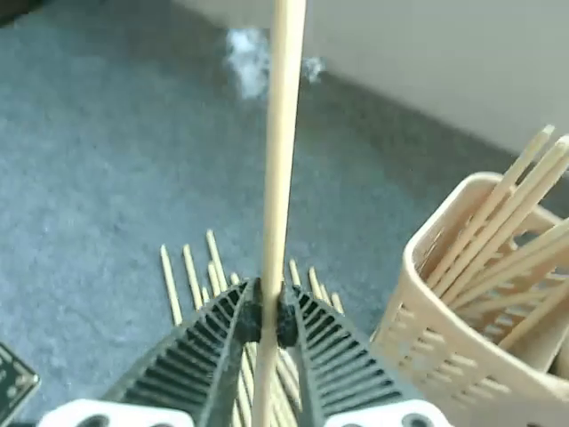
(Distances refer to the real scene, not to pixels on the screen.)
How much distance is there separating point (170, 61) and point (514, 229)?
45.4 centimetres

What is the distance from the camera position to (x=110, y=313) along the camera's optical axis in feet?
1.076

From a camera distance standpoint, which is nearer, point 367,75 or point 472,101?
point 472,101

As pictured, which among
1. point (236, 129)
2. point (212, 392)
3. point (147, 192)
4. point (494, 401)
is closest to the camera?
point (212, 392)

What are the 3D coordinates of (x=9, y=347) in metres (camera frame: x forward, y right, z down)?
(0.311, -0.222, 0.104)

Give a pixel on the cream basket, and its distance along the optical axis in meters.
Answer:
(462, 342), 0.169 meters

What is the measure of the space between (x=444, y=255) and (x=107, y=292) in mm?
269

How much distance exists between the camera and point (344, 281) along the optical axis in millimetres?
342

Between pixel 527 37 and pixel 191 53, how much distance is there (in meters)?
0.380

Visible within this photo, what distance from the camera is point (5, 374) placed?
0.962 feet

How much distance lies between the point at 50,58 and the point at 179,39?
0.540 feet

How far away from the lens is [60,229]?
373mm

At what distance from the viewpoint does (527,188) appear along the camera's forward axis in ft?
0.627

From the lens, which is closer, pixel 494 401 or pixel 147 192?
pixel 494 401

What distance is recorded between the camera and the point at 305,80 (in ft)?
1.600

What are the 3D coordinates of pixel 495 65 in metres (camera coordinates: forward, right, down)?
(0.376, 0.187, -0.139)

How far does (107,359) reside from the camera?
30.7 cm

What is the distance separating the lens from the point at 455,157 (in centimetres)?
41.8
